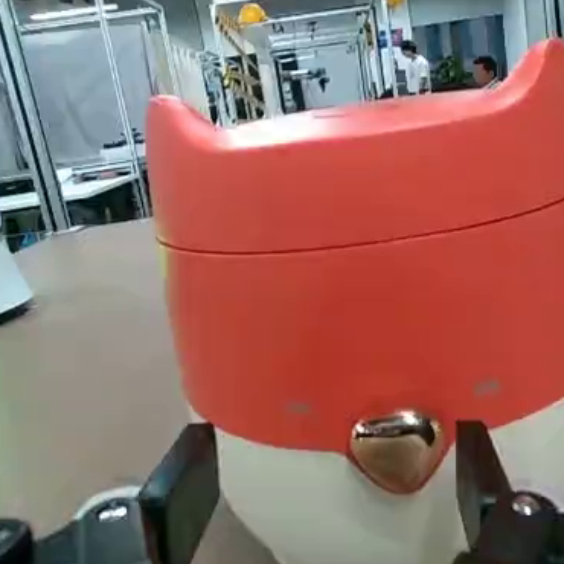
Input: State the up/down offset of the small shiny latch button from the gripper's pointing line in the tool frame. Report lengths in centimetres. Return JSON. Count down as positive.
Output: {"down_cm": 0.8}
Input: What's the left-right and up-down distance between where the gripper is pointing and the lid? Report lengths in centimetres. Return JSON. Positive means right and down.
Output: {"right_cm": 1.0, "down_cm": -6.9}
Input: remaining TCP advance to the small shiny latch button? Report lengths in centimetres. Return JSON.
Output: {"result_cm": 0.8}
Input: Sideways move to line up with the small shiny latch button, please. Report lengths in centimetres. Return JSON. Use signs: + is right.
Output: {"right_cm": 1.5}
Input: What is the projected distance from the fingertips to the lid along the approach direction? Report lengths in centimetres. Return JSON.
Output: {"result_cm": 0.7}
